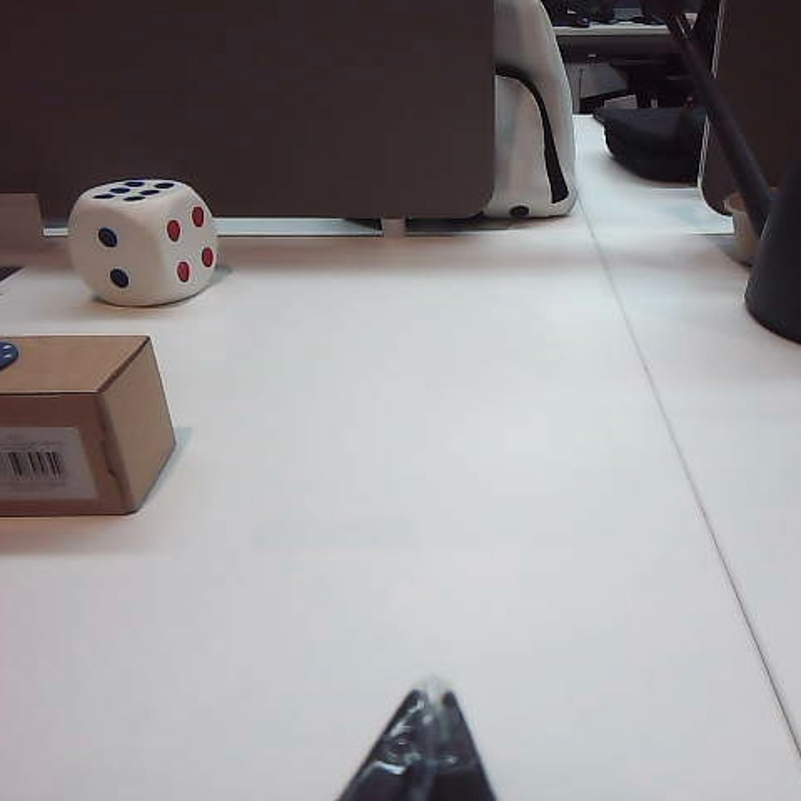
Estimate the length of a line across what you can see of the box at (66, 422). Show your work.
True size ~ 8.8 cm
Edge pixels: (66, 337), (66, 514)
Size in pixels = 514 - 337 = 177 px
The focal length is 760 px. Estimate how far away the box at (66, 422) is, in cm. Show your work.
Distance from the camera = focal length * true size / size in pixels = 760 * 8.8 / 177 = 37.8 cm
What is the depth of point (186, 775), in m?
0.249
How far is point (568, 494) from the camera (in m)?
0.381
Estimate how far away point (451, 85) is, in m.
0.675
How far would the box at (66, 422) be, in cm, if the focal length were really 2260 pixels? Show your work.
Distance from the camera = focal length * true size / size in pixels = 2260 * 8.8 / 177 = 112.4 cm
